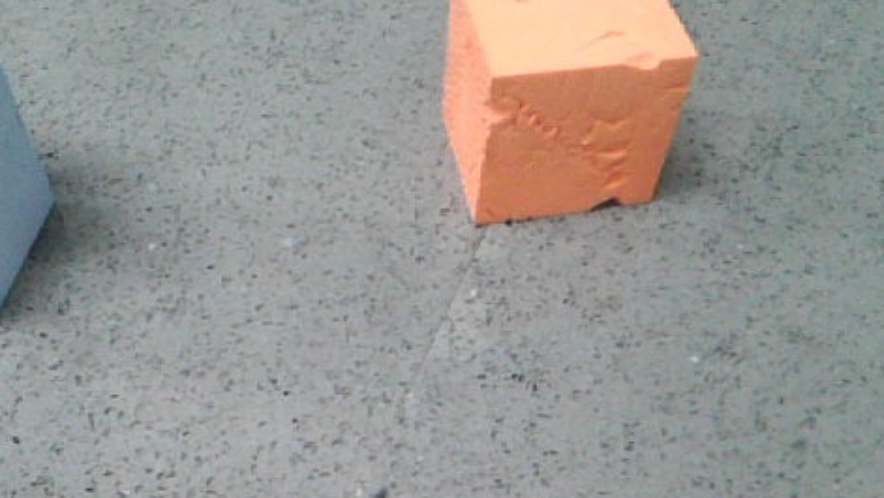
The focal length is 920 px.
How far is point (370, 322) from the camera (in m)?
0.298
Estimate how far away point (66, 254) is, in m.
0.322
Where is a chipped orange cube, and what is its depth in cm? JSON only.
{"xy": [563, 81], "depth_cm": 27.6}
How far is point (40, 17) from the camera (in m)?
0.408
